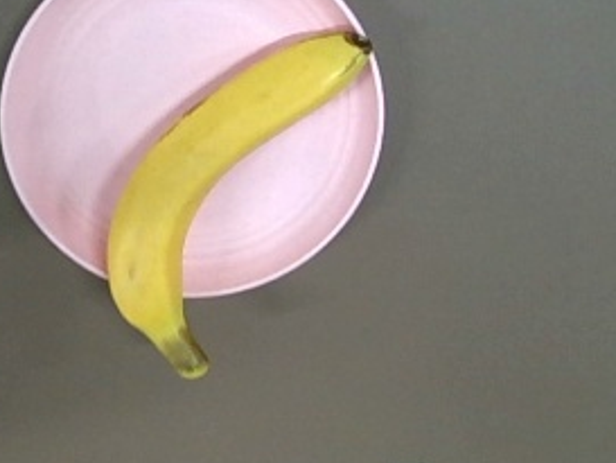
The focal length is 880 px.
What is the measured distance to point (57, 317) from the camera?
0.508 meters

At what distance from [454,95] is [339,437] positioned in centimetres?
23.1

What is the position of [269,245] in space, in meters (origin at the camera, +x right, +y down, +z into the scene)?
(-0.022, 0.007, 0.490)

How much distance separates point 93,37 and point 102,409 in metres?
0.238

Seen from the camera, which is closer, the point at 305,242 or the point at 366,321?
the point at 305,242

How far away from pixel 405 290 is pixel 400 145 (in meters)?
0.092

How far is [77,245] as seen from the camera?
468 millimetres

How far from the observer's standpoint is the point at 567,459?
0.606 meters

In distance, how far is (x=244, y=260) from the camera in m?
0.492

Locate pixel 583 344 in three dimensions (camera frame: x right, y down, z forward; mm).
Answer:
(165, 68, 566)

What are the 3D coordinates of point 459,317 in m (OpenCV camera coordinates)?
(0.088, 0.050, 0.544)

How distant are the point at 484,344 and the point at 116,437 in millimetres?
235

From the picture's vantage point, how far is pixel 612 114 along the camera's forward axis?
498 mm

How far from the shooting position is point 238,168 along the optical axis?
0.476 m

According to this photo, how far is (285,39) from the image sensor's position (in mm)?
447

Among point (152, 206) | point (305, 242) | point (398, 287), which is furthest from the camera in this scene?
point (398, 287)

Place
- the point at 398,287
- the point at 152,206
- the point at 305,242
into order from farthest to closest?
the point at 398,287
the point at 305,242
the point at 152,206

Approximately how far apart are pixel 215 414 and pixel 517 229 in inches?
8.43

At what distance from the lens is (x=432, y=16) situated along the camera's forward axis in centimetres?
45.9

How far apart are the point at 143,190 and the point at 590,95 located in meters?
0.247

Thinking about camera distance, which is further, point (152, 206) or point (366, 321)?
point (366, 321)

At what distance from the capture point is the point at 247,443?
566 millimetres
